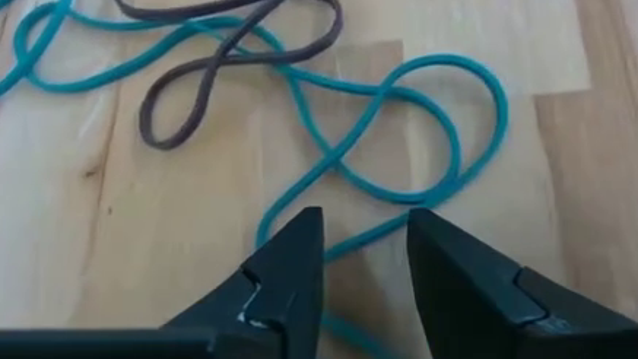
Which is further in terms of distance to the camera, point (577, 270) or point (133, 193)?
point (133, 193)

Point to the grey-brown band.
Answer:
(248, 32)

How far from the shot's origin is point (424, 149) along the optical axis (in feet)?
0.378

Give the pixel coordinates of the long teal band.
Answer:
(450, 127)

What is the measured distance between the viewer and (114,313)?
0.127m

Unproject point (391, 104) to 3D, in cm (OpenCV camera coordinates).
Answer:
(1.9, -1.9, 12.0)

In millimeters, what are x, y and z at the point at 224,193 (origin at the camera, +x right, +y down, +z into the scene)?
(-25, 3, 127)

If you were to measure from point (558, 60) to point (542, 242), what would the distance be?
0.145ft

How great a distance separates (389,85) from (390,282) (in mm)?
49

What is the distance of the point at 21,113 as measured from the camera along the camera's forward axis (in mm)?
154

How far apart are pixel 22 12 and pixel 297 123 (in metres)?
0.116

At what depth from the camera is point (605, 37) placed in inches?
4.32

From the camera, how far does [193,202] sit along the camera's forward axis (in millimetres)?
129

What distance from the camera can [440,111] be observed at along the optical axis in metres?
0.115

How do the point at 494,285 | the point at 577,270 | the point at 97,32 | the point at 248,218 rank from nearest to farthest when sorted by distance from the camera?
the point at 494,285, the point at 577,270, the point at 248,218, the point at 97,32

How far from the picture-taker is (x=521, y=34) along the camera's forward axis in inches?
4.55

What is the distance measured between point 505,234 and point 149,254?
0.294ft

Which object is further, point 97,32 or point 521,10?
point 97,32

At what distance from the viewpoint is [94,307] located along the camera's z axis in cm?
12.9
